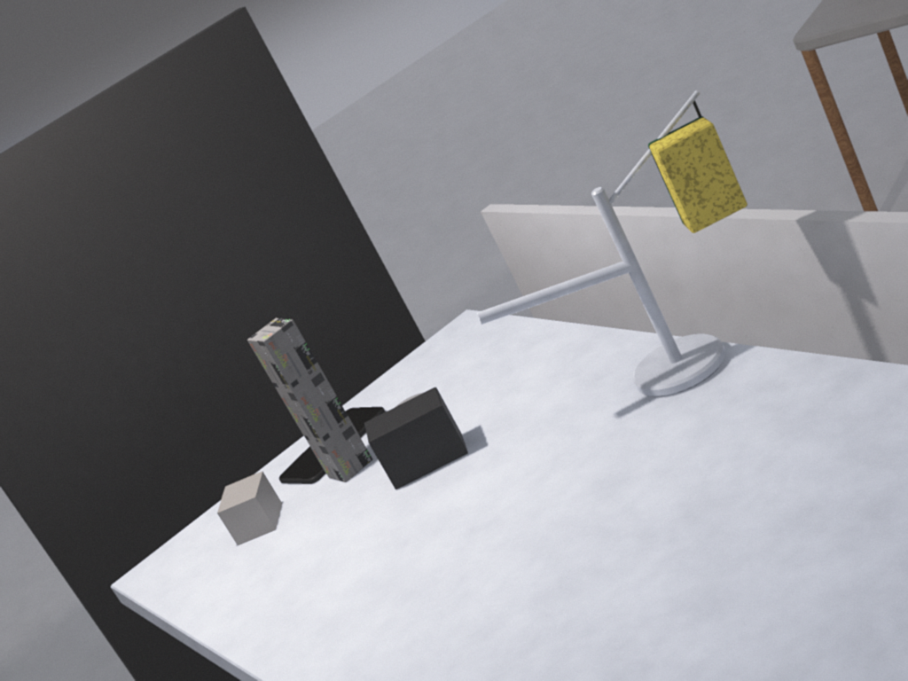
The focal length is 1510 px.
From where the picture was taken, the block @ (415,438) is about 5.6 feet away.
The camera is separated from the sponge @ (698,174) by 5.1 feet.
The surface at (904,430) lies at roughly 4.5 feet from the camera.
